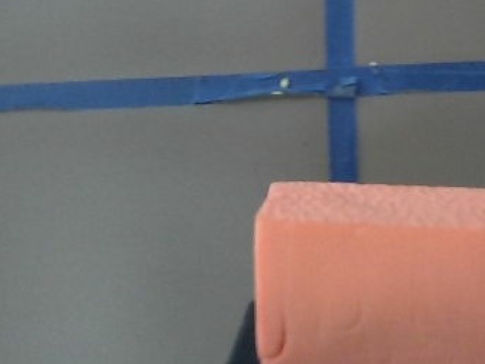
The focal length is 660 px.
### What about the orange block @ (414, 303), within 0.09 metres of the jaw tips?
Yes.

